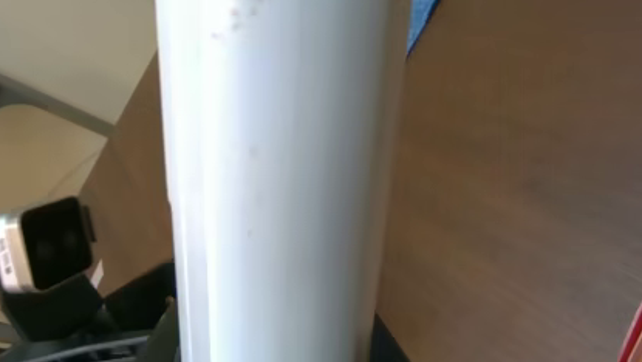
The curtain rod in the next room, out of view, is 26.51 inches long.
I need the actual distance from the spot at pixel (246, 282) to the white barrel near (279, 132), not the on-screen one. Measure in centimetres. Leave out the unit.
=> 2.0
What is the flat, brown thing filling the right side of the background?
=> A wooden surface
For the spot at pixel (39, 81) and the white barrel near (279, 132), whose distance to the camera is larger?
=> spot at pixel (39, 81)
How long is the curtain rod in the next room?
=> 26.51 inches
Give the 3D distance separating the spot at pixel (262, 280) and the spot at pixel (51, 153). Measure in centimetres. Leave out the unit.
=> 150.2
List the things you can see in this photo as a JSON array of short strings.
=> ["white cylinder", "brown wooden surface", "small device with a dark square face", "black parts at the bottom", "blue item at the top edge", "red edge at the lower right"]
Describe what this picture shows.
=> A glossy white cylinder stands close to the camera in front of a brown wooden surface, with a small dark-faced device and black parts at the lower left.
